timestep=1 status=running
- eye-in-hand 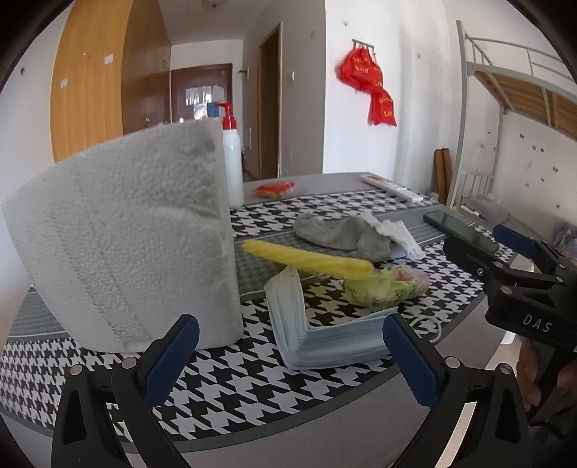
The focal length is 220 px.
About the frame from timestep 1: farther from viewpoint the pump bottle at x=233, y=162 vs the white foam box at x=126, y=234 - The pump bottle.
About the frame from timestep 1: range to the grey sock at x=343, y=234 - 29.4 centimeters.
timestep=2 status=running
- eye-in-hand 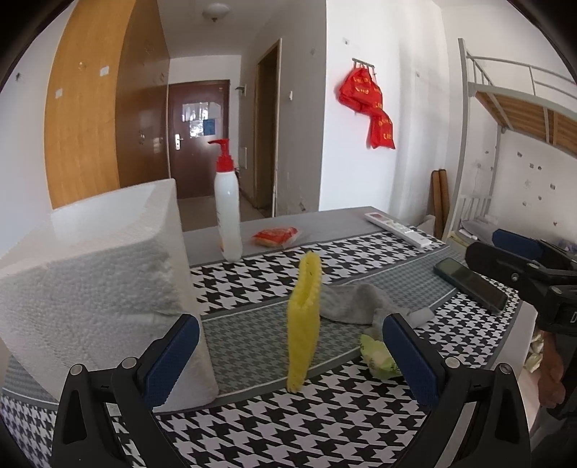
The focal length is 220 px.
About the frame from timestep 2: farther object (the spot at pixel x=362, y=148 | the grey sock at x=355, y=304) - The spot at pixel x=362, y=148.
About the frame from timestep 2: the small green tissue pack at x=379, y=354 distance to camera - 17.5 centimeters.
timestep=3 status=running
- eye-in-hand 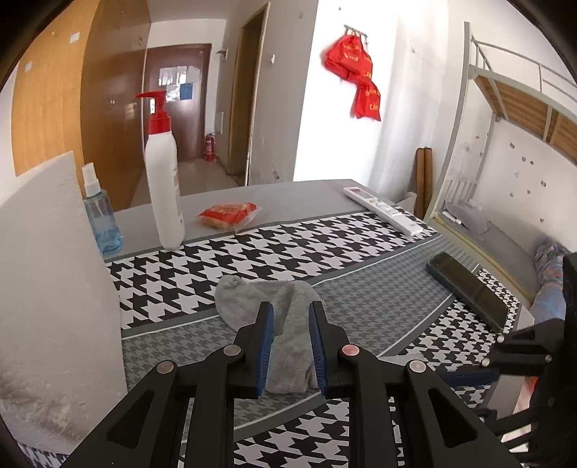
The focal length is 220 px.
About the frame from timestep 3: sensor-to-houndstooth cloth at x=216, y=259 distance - 25.8 centimeters.
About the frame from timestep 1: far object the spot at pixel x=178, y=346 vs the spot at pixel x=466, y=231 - The spot at pixel x=466, y=231.
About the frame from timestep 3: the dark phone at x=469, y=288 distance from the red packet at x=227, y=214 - 37.3 centimeters.
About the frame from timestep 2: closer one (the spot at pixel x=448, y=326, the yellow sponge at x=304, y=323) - The yellow sponge at x=304, y=323.
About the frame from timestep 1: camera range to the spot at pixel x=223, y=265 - 12.6 centimeters.
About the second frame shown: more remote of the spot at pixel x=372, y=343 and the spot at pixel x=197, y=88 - The spot at pixel x=197, y=88.
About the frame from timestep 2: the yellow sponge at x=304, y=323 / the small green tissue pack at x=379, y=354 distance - 10.2 centimeters.
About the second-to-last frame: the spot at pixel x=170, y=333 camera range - 8.2 centimeters.
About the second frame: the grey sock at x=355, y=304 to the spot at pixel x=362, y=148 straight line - 145.0 centimeters.
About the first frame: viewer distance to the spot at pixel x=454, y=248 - 12.1 centimeters.
